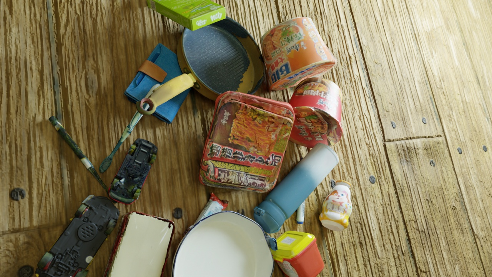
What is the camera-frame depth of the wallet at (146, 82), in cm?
69.7
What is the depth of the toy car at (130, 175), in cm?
62.5
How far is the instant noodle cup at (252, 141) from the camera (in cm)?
69.0
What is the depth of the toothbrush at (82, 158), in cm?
61.0
